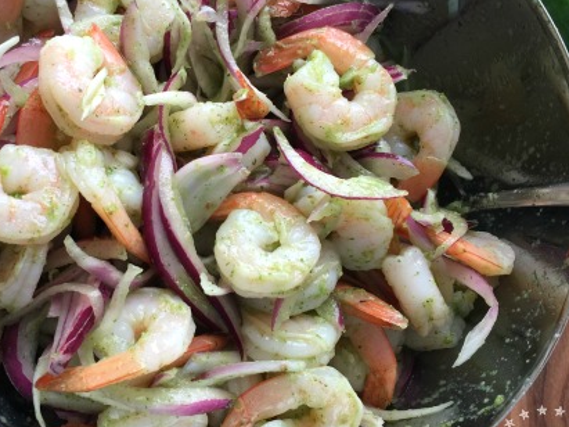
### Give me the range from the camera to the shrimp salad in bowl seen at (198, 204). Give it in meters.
0.475 m

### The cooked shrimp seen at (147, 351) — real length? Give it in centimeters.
5.9 cm

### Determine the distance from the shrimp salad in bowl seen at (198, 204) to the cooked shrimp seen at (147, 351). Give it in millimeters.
63 mm

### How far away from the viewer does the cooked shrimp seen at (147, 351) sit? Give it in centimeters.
44.2 cm

